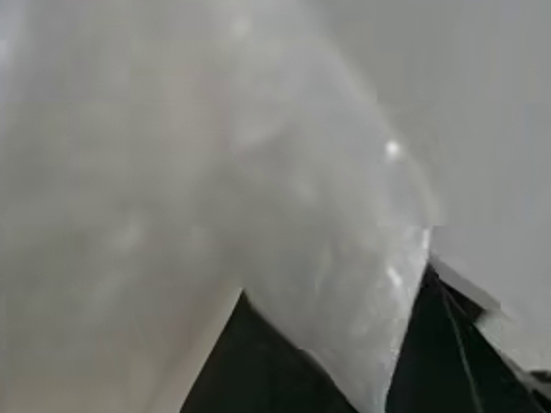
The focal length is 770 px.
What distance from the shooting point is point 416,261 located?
0.07 m

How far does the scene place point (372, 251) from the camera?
2.68 inches

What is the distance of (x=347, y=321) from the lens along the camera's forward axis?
0.07 m

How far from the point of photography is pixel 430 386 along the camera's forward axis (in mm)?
62

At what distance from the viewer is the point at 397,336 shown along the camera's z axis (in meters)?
0.07

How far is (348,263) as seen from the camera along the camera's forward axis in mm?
68

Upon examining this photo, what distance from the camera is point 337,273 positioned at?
0.224 feet

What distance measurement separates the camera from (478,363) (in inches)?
2.46
